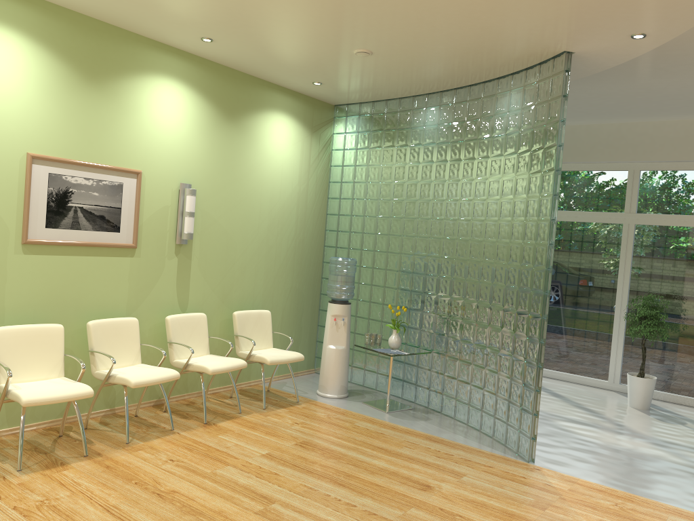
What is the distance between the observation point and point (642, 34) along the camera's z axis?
431 cm

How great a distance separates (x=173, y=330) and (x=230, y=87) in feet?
8.23

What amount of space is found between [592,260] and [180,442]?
5908 millimetres

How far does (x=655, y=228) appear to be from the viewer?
7.68 m

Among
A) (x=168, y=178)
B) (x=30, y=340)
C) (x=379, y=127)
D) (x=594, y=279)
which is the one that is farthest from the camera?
(x=594, y=279)

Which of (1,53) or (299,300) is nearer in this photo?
(1,53)

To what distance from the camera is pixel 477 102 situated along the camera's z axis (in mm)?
5957

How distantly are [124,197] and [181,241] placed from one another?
28.1 inches

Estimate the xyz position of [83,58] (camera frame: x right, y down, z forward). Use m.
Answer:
(-2.14, -1.64, 4.88)

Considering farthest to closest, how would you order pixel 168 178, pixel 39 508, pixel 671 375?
pixel 671 375 > pixel 168 178 > pixel 39 508

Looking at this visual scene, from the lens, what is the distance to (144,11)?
4.66m

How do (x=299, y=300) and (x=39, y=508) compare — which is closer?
(x=39, y=508)

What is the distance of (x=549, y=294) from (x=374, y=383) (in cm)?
270

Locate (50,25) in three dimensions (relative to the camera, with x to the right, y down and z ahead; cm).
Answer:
(-229, -181, 464)

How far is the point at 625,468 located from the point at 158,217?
462 cm

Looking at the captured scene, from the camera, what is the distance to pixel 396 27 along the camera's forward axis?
4580mm

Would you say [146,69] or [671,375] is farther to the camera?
[671,375]

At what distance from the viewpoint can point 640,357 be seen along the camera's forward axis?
775 cm

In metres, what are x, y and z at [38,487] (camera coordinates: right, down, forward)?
(-1.95, 1.43, 3.80)

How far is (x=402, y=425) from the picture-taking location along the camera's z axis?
5.70 meters

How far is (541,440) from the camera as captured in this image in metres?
5.56

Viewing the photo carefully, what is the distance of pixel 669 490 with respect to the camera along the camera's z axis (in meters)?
4.58

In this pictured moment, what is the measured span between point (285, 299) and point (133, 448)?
281 cm
